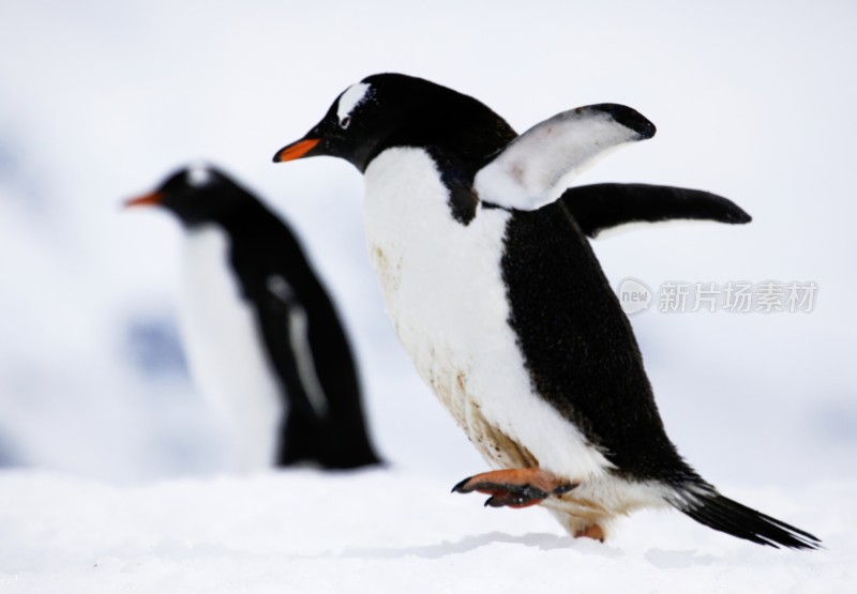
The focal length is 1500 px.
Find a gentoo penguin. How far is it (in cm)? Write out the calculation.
Position in the image: (519, 301)
Opposite edges: (381, 74), (737, 536)
Apparent size = sqrt((737 - 381)^2 + (536 - 74)^2) = 583 px
Actual size: about 54.5 cm
Depth = focal length * actual size / apparent size = 1500 * 54.5 / 583 = 140.2 cm
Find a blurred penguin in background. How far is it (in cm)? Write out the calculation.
Position in the image: (261, 330)
Opposite edges: (189, 167), (326, 467)
Apparent size = sqrt((326 - 189)^2 + (467 - 167)^2) = 330 px
Actual size: about 61.3 cm
Depth = focal length * actual size / apparent size = 1500 * 61.3 / 330 = 278.6 cm
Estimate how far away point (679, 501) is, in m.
1.417
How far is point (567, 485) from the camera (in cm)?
138.3
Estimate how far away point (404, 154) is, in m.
1.441
